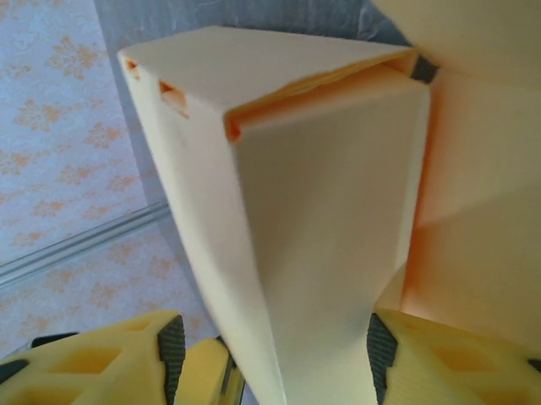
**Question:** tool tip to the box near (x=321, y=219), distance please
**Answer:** 4.2 cm

